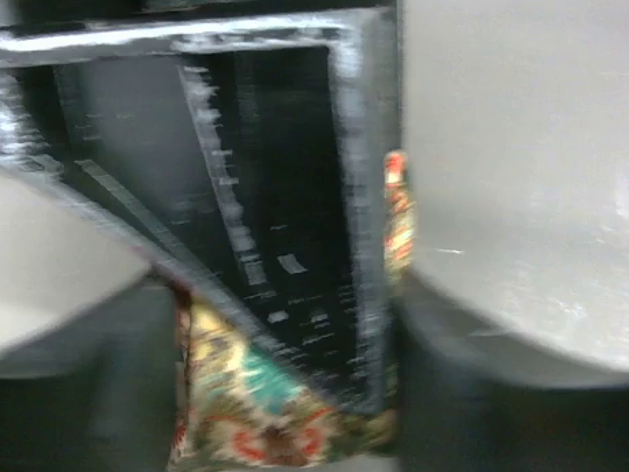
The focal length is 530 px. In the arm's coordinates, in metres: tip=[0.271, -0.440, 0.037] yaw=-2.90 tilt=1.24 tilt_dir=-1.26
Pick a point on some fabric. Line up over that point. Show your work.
Fabric: pixel (249, 415)
Going straight down, the gripper lands at: (281, 256)
Error right in the picture ≈ -0.001 m
Error up in the picture ≈ -0.040 m
Picture right, in the arm's axes = (cos(yaw), sin(yaw)) = (cos(-2.90), sin(-2.90)) = (-0.971, -0.239)
Picture up, in the arm's axes = (-sin(yaw), cos(yaw)) = (0.239, -0.971)
Move = error right × picture right + error up × picture up = -0.001 × (-0.971, -0.239) + (-0.040) × (0.239, -0.971) = (-0.009, 0.039) m
Target = tip + move = (0.271, -0.440) + (-0.009, 0.039) = (0.262, -0.401) m
Distance to move = √((-0.009)² + 0.039²) = 0.040 m
Lined up already (within 0.02 m)? 0.040 ≥ 0.02, so no
